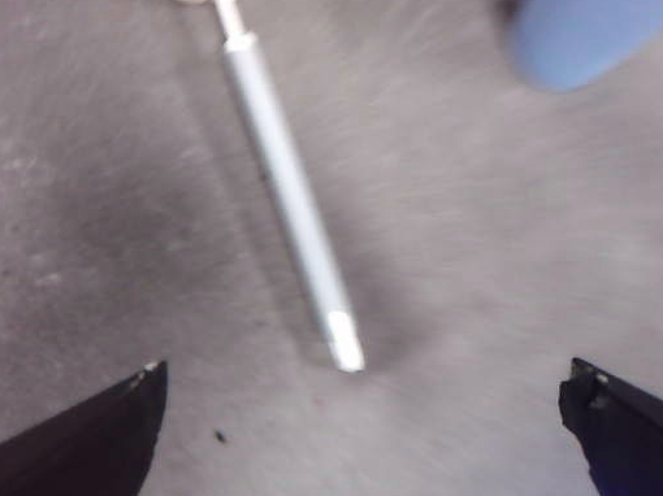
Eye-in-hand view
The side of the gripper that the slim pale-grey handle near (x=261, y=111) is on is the left.
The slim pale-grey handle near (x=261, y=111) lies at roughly 0.280 m from the camera.
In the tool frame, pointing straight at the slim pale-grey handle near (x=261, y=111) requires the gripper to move up.
